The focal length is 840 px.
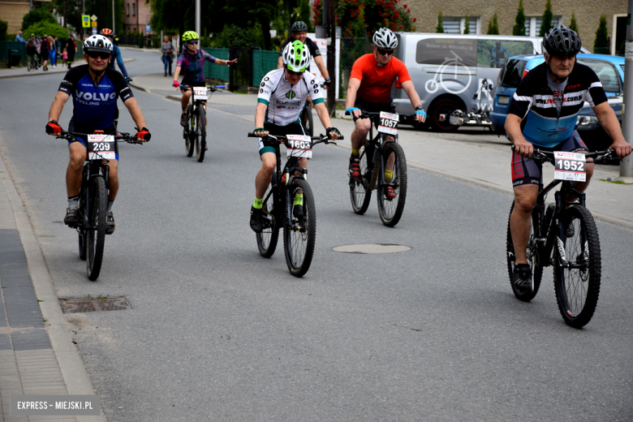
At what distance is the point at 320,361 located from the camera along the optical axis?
15.4 ft

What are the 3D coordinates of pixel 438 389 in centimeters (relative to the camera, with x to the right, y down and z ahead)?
(63, 92, 430)

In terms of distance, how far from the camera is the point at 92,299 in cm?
598

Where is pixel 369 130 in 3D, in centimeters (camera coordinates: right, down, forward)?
(57, -87, 902)

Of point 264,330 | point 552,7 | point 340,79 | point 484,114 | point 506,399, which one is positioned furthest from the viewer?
point 552,7

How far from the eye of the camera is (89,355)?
4.79m

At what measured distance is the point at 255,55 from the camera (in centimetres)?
3041

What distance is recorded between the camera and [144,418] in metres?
3.92

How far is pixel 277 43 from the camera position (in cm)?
4075

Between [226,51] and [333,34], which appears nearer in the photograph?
[333,34]

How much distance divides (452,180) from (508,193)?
1.28 meters

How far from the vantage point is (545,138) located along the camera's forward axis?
5.69 metres

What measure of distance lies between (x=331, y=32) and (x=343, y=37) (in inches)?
135

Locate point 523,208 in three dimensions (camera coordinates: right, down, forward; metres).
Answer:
(1.41, -0.01, 5.69)

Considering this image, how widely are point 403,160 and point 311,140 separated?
200cm

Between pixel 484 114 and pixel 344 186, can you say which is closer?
pixel 344 186

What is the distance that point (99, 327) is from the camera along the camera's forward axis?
17.4 feet

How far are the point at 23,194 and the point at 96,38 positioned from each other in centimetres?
423

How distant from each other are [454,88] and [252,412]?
50.7ft

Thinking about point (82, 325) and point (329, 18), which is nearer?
point (82, 325)

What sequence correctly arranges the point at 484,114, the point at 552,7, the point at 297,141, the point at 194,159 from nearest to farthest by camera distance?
the point at 297,141, the point at 194,159, the point at 484,114, the point at 552,7

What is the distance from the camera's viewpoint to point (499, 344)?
504cm

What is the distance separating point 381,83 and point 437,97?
33.1ft
